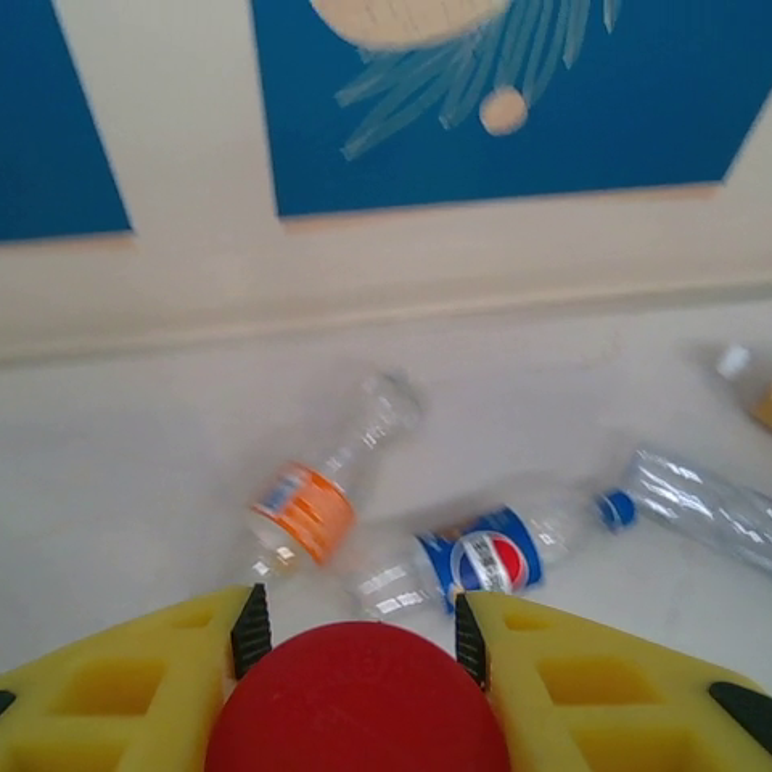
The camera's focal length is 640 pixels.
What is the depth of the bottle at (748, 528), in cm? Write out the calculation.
Real span ≈ 5.2 cm
Opposite edges: (735, 557), (763, 496)
Apparent span = sqrt((763 - 735)^2 + (557 - 496)^2) = 67 px
Depth = focal length * real span / apparent span = 640 * 5.2 / 67 = 49.7 cm
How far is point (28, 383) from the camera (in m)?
0.611
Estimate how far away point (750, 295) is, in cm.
67.8
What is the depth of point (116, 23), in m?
0.415
